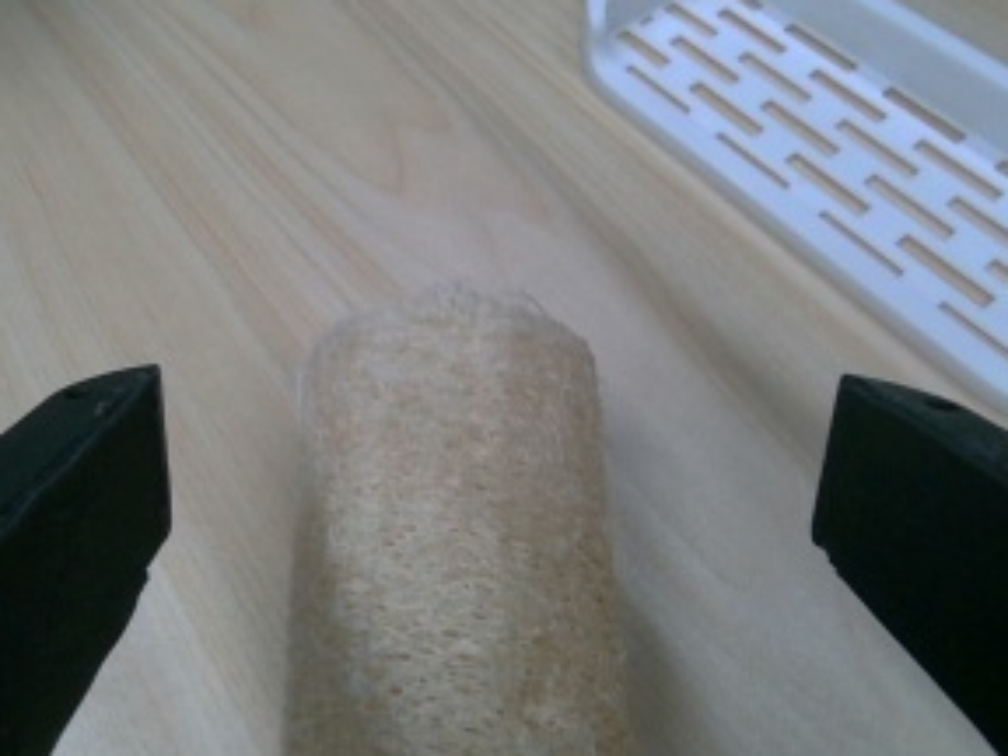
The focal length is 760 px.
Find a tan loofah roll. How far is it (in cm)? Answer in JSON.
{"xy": [456, 652], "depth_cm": 9.0}
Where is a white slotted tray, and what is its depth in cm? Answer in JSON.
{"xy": [960, 197], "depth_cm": 17.6}
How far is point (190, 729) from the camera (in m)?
0.131
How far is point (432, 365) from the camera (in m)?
0.108
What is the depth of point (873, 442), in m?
0.083
